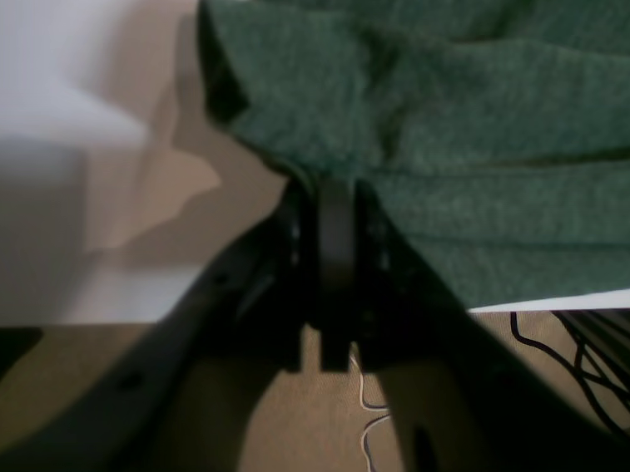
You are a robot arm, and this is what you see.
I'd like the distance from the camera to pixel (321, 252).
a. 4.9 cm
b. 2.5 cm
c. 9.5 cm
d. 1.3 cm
c
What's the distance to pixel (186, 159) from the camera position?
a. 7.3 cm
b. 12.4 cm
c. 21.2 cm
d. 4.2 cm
b
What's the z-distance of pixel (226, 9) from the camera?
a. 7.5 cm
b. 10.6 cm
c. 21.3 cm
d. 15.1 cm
b
